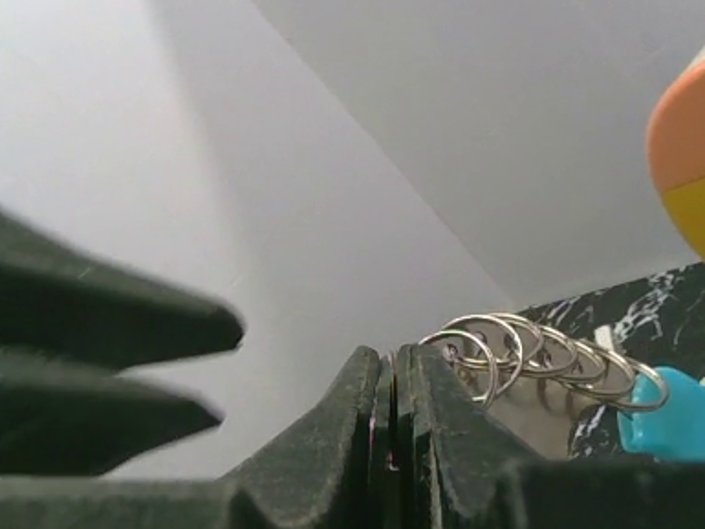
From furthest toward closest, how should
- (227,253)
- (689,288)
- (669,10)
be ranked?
1. (227,253)
2. (689,288)
3. (669,10)

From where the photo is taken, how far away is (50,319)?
0.612ft

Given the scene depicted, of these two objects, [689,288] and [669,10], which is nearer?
[669,10]

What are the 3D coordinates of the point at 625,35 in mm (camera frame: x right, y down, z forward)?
(271, -227, 692)

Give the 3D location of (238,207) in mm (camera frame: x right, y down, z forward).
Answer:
(-139, -71, 913)

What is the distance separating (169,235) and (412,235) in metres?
0.34

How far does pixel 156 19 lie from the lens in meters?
0.92

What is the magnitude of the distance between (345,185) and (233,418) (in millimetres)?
341

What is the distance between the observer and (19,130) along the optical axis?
816 mm

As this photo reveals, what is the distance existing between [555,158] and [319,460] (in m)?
0.81

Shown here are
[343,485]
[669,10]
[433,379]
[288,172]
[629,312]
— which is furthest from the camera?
[288,172]

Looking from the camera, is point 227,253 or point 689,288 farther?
point 227,253

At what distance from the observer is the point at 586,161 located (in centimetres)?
81.8

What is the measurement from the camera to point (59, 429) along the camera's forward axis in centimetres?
17.0

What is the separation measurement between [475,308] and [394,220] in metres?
0.18

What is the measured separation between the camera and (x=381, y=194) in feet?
3.31

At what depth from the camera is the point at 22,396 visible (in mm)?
162

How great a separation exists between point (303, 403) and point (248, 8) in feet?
1.73

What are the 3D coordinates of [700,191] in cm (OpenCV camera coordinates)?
(26.6, -5.6, 52.9)

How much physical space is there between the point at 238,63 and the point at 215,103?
2.75 inches

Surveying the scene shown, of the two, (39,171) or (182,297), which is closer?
(182,297)

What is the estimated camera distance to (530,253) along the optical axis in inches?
38.42

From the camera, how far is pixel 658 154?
0.53 m
